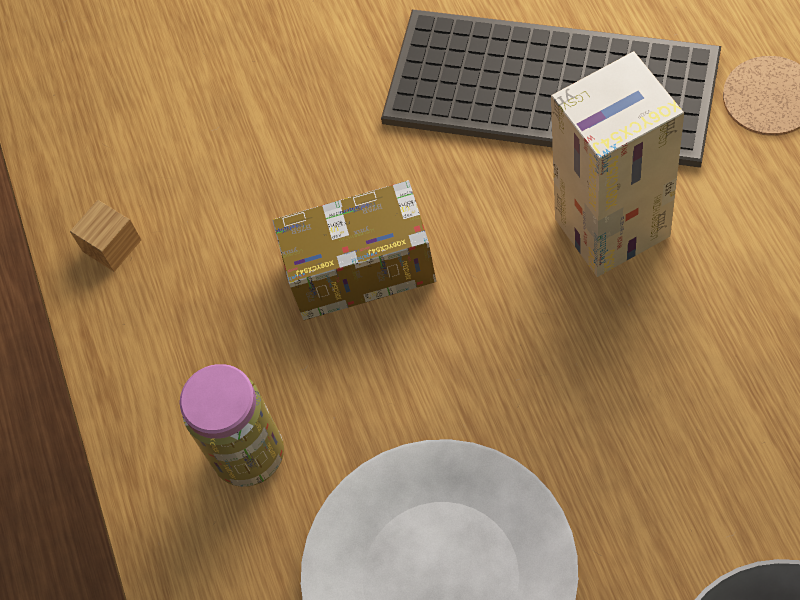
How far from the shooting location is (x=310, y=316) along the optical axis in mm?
1278

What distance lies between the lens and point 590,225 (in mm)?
1206

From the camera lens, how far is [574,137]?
1.125 meters

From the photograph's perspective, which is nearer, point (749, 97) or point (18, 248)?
point (749, 97)

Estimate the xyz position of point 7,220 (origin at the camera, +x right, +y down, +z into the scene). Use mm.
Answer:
(-636, -129, 2321)

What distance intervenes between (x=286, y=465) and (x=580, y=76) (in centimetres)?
45.8

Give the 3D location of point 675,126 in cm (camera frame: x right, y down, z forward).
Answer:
(21.4, -13.5, 111.6)

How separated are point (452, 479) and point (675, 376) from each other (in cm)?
21.0

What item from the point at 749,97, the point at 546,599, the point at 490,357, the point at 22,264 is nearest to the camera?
the point at 546,599

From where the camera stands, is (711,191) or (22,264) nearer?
(711,191)

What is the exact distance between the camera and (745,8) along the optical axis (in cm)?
138.1

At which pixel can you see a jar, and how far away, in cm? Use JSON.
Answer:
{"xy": [231, 425], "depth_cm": 110.8}

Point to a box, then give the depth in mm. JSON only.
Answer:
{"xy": [615, 162], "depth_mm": 1113}

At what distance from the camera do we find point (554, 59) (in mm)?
1358

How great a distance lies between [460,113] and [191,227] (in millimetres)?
273

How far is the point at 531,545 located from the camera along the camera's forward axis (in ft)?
3.793

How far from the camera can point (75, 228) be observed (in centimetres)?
130.6

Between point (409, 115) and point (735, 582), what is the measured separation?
1.761 feet

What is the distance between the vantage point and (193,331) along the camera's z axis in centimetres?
129.0
